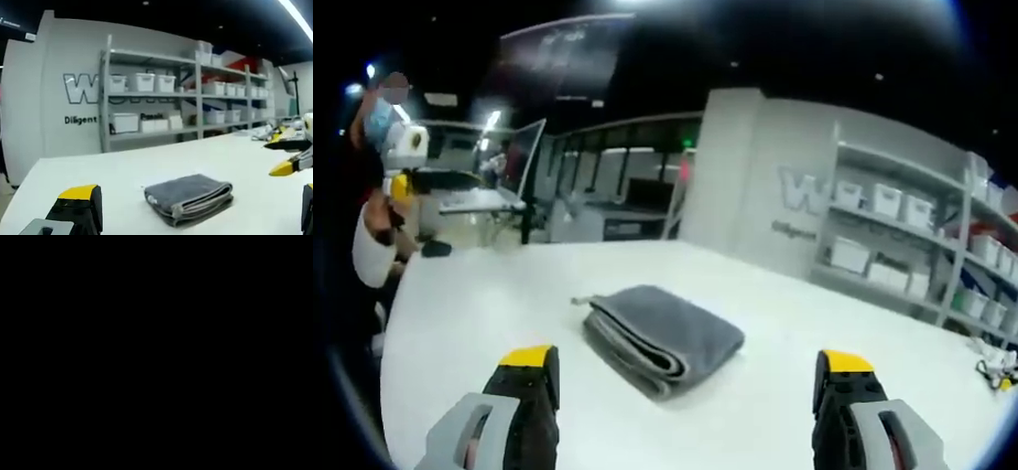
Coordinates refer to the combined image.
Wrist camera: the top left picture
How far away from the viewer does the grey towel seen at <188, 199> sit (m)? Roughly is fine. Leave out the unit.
0.4

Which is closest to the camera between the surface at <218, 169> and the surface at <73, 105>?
surface at <218, 169>

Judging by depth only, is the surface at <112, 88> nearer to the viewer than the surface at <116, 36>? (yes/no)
yes

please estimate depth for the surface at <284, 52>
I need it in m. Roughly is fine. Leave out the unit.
4.3

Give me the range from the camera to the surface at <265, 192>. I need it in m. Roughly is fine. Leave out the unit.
0.4

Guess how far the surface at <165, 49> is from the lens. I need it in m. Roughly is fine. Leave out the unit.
3.4

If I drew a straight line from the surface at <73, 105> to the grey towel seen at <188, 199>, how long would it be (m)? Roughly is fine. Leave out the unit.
2.5

